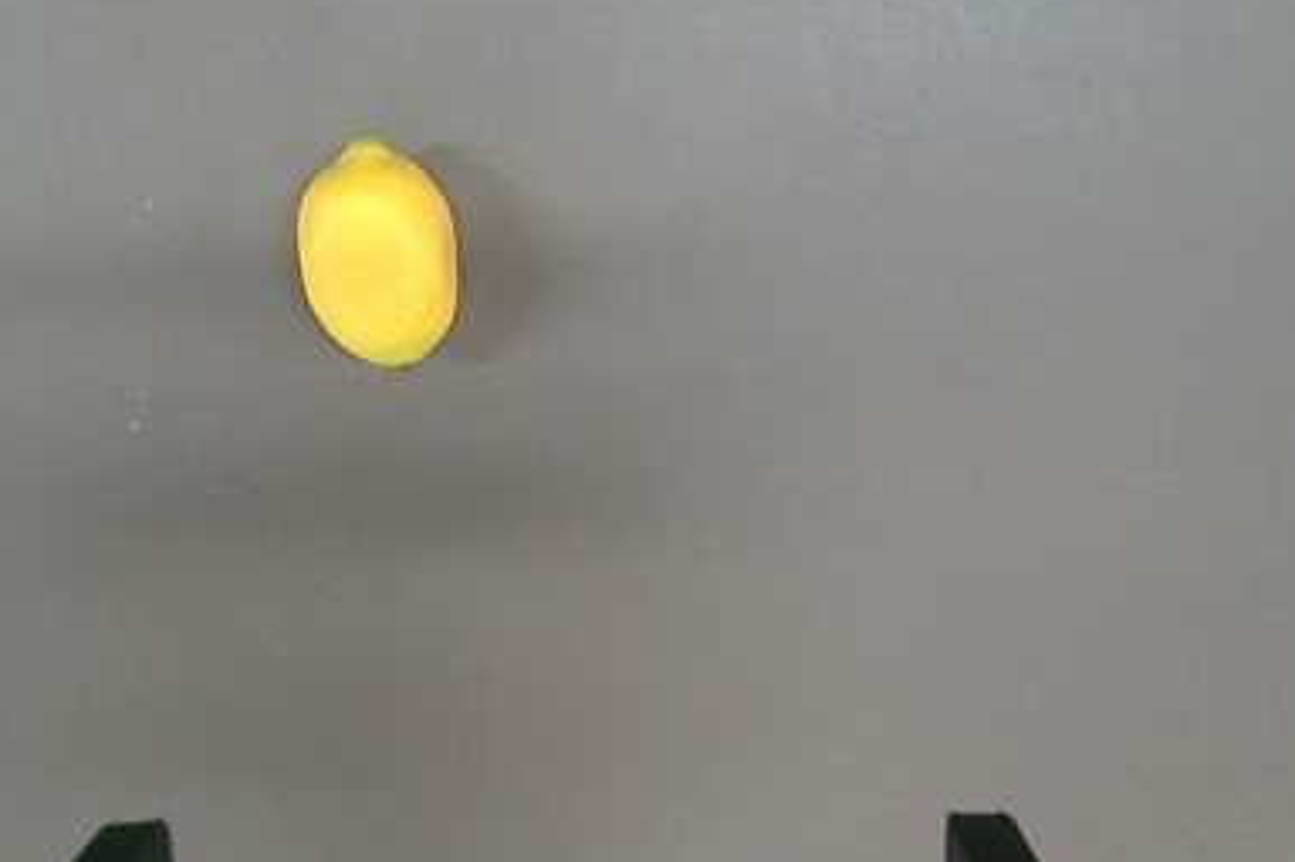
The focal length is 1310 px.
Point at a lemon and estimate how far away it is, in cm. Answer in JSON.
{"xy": [380, 238], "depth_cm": 50.1}
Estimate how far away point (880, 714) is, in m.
0.589
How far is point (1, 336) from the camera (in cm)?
56.6
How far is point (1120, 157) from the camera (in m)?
0.535
